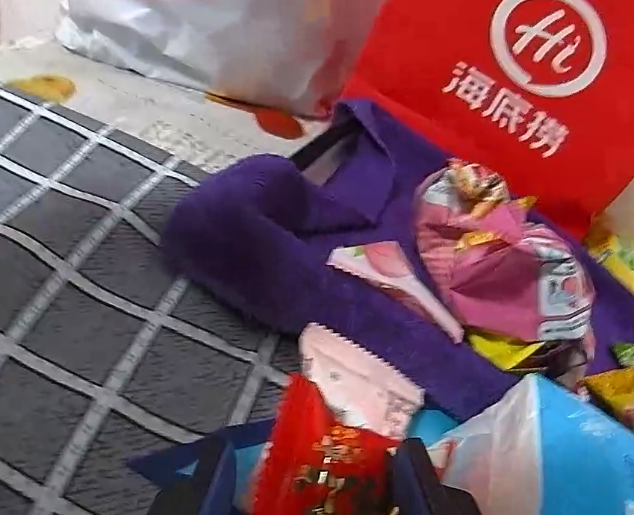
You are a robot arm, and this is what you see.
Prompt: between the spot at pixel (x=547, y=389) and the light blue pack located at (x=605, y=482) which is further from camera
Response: spot at pixel (x=547, y=389)

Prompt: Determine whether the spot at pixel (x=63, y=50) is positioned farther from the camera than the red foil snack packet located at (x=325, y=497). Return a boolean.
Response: True

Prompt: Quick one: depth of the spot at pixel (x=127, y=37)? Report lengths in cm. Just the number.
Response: 31.0

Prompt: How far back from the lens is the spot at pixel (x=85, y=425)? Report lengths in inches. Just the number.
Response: 4.7

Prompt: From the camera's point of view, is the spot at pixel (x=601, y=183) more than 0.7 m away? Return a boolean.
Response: False

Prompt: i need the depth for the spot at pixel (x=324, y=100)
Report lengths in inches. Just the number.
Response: 14.7

